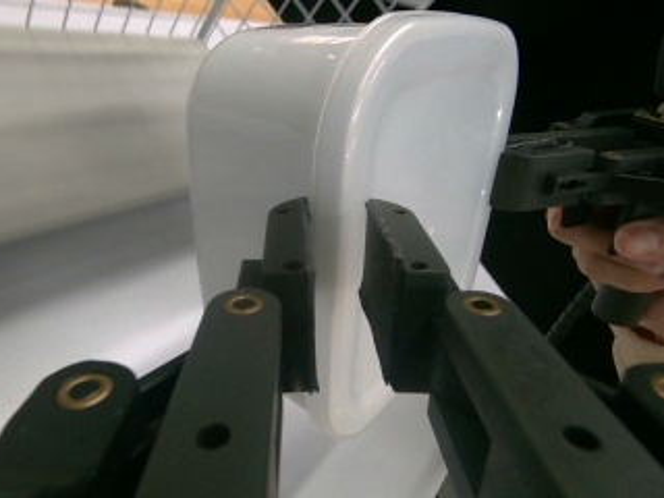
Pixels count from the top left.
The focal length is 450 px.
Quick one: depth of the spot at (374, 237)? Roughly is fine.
~0.10 m
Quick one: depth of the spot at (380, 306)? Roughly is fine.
~0.09 m
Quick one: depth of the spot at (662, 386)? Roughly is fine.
~0.06 m
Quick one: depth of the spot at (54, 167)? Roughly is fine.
~0.27 m
